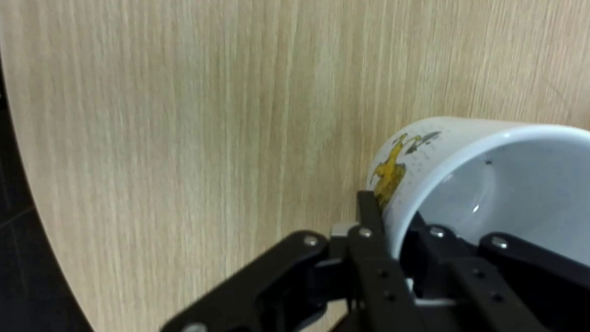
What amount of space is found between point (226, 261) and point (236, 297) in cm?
16.1

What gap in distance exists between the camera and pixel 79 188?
9.13 inches

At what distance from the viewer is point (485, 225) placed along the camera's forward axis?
207 mm

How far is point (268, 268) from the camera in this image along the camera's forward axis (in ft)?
0.348

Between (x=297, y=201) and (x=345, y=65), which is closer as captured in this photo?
(x=345, y=65)

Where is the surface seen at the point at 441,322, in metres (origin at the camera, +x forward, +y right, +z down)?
(0.087, 0.035, 0.037)

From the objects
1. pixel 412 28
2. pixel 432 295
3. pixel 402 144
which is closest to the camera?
pixel 432 295

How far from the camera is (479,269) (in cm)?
9.7

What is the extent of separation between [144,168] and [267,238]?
0.087m

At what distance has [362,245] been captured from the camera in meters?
0.117

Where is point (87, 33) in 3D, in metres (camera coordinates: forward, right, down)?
(0.208, -0.110, -0.070)

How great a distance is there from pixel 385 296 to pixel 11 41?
0.230 m

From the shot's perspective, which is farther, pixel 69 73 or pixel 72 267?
pixel 72 267

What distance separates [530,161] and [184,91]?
7.15 inches

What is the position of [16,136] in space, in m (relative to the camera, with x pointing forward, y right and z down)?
(0.222, -0.157, -0.016)

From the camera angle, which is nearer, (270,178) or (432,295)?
(432,295)

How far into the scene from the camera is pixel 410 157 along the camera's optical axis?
0.145 m

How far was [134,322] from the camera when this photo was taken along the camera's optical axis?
0.260 m

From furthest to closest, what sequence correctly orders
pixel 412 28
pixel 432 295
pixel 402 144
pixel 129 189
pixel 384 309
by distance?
1. pixel 129 189
2. pixel 412 28
3. pixel 402 144
4. pixel 432 295
5. pixel 384 309

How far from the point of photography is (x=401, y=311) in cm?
8.1

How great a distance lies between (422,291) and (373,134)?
12.2 centimetres

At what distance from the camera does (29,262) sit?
1.091 m

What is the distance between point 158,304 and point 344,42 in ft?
0.677
